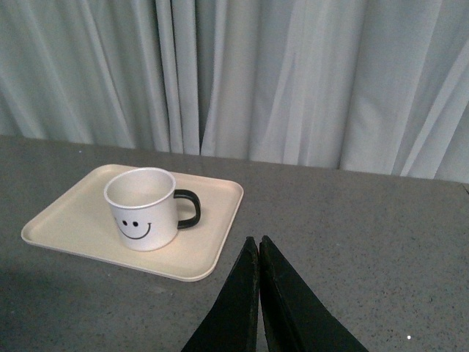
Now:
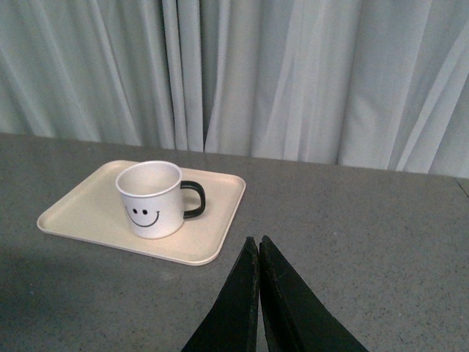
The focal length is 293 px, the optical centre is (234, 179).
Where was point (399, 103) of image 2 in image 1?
[405, 106]
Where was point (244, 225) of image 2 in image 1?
[241, 236]
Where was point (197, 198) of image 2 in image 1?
[192, 206]
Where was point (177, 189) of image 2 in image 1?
[170, 199]
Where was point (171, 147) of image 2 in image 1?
[166, 149]
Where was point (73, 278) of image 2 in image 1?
[58, 295]
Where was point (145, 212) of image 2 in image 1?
[135, 224]
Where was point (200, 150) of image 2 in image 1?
[196, 153]
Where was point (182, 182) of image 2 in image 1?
[175, 192]
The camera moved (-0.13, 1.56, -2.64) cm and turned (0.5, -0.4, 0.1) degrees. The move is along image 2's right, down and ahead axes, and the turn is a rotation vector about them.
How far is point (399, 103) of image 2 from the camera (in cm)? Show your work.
Same point in image 1: (405, 106)
Lens distortion: small
With the camera's turn undone = (405, 106) rotated by (-0.5, 0.4, -0.1) degrees = (407, 108)
Parallax in x = 407 - 399 = 8 px, too small to triangulate
Estimated depth ≈ 49.6 cm
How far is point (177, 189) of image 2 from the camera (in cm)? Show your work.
Same point in image 1: (170, 199)
Lens distortion: small
With the camera's turn undone = (170, 199) rotated by (-0.5, 0.4, -0.1) degrees = (172, 202)
Parallax in y = 202 - 189 = 13 px
Pixels from centre = 202 - 179 = 23 px
Depth = (focal length · move down - pixels from centre · move ahead) / parallax = (293 · 1.56 - 23 · (-2.64)) / 13 = (457.08 - (-60.72)) / 13 = 517.8 / 13 = 39.8 cm
